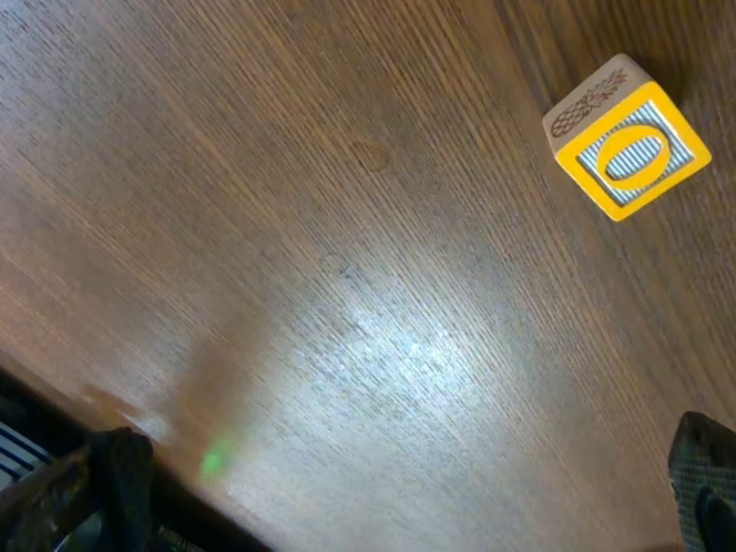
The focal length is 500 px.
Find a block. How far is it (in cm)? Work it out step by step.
Position in the image: (627, 146)
Opposite edges: (579, 86), (663, 192)
Apparent span = √((663 − 579)² + (192 − 86)²) = 135 px
Actual span ≈ 3.9 cm
Distance = focal length × actual span / apparent span = 500 × 3.9 / 135 = 14.4 cm
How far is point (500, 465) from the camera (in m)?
0.278
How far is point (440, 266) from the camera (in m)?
0.200
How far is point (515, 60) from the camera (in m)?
0.151
